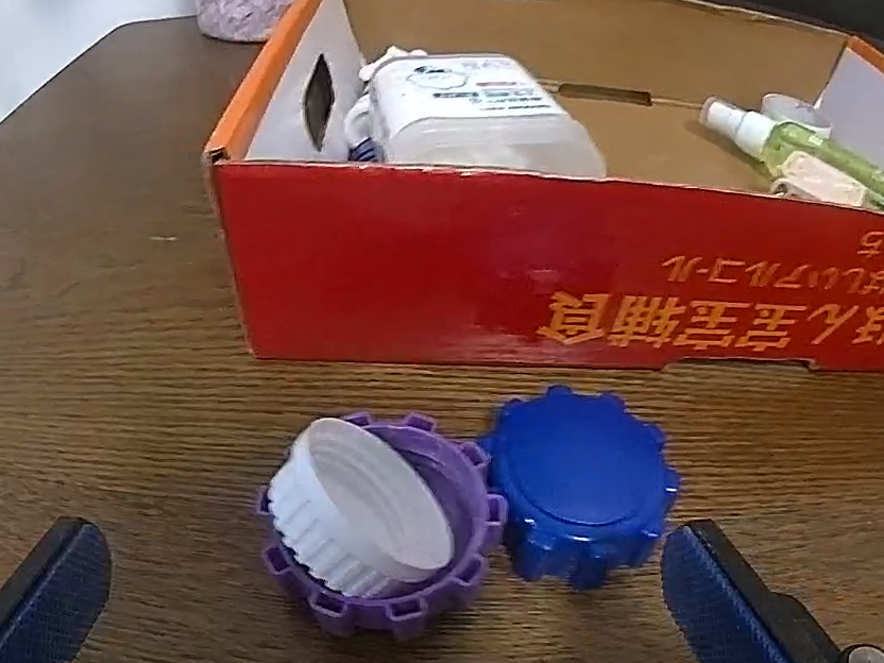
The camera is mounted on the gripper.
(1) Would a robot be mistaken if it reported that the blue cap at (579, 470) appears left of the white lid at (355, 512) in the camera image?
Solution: yes
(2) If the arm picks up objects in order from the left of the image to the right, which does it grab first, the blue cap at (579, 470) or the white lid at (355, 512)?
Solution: the white lid
